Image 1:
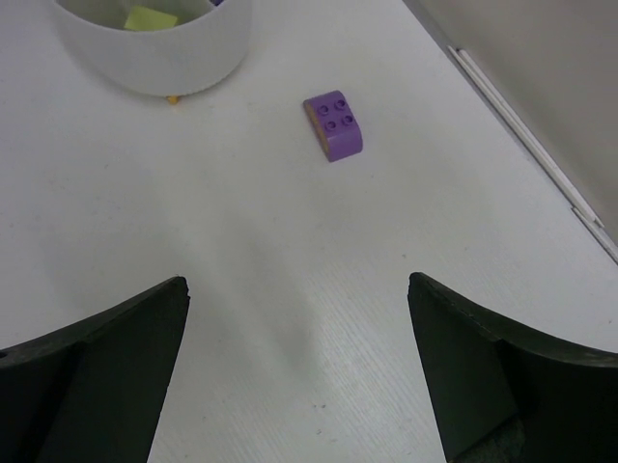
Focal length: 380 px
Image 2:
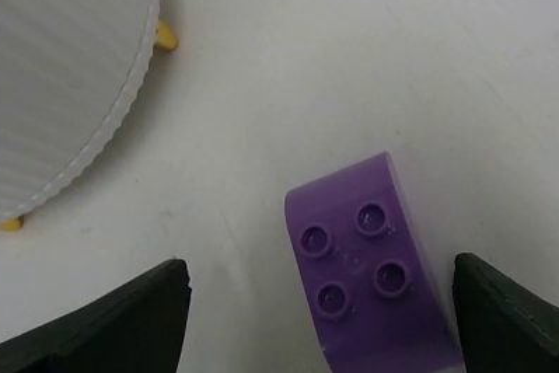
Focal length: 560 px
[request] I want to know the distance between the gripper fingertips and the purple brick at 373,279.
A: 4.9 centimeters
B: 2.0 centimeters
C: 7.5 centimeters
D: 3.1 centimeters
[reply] B
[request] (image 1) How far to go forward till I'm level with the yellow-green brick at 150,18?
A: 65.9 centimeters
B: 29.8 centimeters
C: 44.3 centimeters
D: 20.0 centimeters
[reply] D
